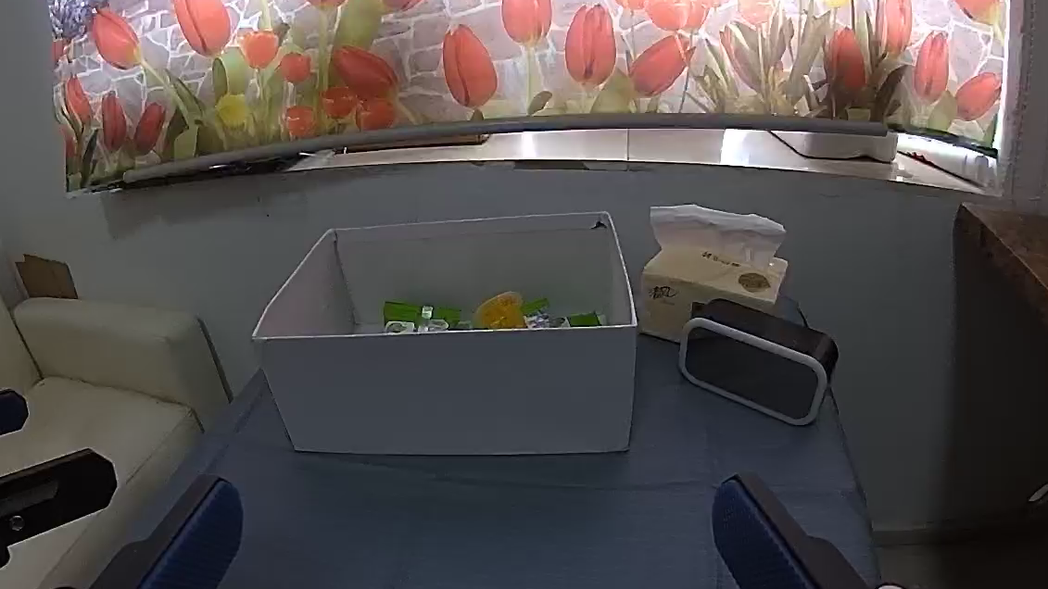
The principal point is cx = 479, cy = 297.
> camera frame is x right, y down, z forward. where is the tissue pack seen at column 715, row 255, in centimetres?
(23.6, -5.9, 51.3)
